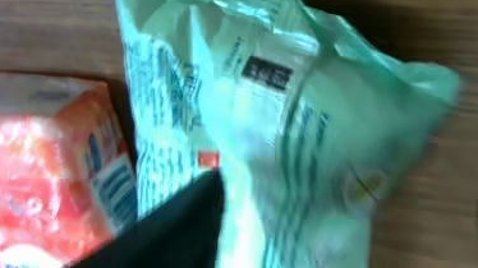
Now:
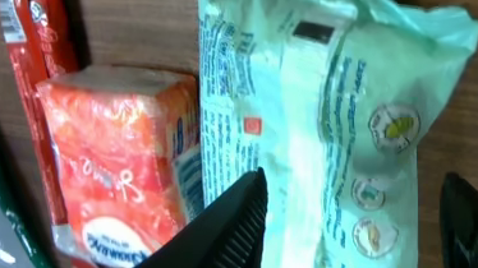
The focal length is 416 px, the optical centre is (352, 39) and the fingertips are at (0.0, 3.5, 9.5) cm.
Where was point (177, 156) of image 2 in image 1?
[94, 174]
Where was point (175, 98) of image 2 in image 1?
[81, 114]
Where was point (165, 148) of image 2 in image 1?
[77, 172]
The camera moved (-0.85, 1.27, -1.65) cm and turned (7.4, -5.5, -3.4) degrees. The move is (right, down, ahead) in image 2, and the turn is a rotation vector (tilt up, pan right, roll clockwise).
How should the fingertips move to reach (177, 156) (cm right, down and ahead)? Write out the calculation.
Match in image 1: (94, 174)
Lens distortion: small
Without the rotation = (94, 174) rotated by (-7.4, 5.5, 3.4) degrees = (127, 212)
Parallax in y = 212 - 156 = 56 px
Pixels from centre = 212 - 39 = 173 px
Depth = (focal length * move down - pixels from centre * move ahead) / parallax = (416 * 1.27 - 173 * (-1.65)) / 56 = (528.32 - (-285.45)) / 56 = 813.77 / 56 = 14.5 cm
Right of the camera = (x - centre x) * depth / focal length = (177 - 352) * 14.5 / 416 = -6.1 cm
Down from the camera = (y - centre y) * depth / focal length = (156 - 39) * 14.5 / 416 = 4.1 cm
Offset = (right, down, depth) - fingertips = (-6.1, 4.1, 14.5) - (0.0, 3.5, 9.5) = (-6.1, 0.6, 5.0) cm
Is that point where the fingertips would close? no
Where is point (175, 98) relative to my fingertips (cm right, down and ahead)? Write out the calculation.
Match in image 1: (81, 114)
Lens distortion: small
Without the rotation = (81, 114) rotated by (-7.4, 5.5, 3.4) degrees = (123, 150)
Parallax in x = 123 - 175 = -52 px
Pixels from centre = 123 - 352 = -229 px
Depth = (focal length * move right - pixels from centre * move ahead) / parallax = (416 * (-0.85) - (-229) * (-1.65)) / (-52) = (-353.6 - 377.85) / (-52) = -731.45 / (-52) = 14.1 cm
Right of the camera = (x - centre x) * depth / focal length = (175 - 352) * 14.1 / 416 = -6.0 cm
Down from the camera = (y - centre y) * depth / focal length = (98 - 39) * 14.1 / 416 = 2.0 cm
Offset = (right, down, depth) - fingertips = (-6.0, 2.0, 14.1) - (0.0, 3.5, 9.5) = (-6.0, -1.5, 4.6) cm
Is that point where the fingertips would close? no
